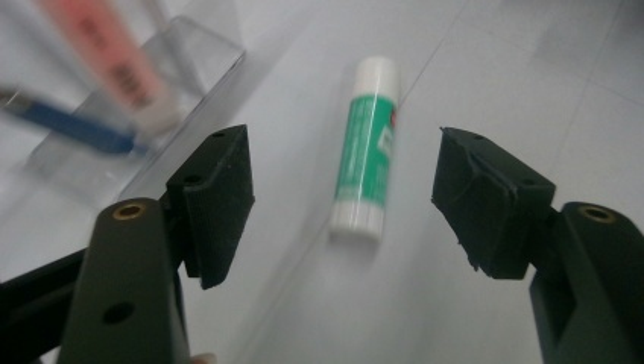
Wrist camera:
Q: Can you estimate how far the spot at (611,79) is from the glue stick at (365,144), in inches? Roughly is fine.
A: The distance is about 7 in.
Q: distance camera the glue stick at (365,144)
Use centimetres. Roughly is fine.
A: I'd say 16 cm.
